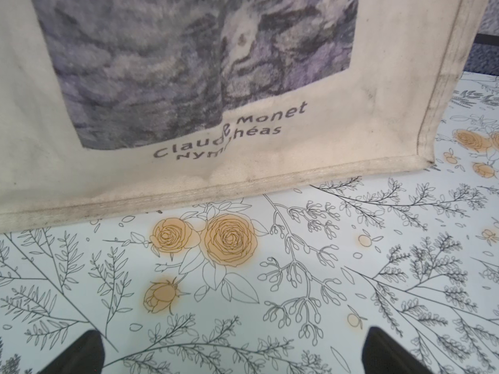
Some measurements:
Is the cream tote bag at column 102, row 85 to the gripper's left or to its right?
Left, judging by the image.
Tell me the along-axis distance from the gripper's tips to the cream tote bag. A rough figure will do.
Approx. 2in.
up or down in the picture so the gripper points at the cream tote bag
The answer is up.
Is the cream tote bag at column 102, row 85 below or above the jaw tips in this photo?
The cream tote bag at column 102, row 85 appears above the jaw tips in the photo.
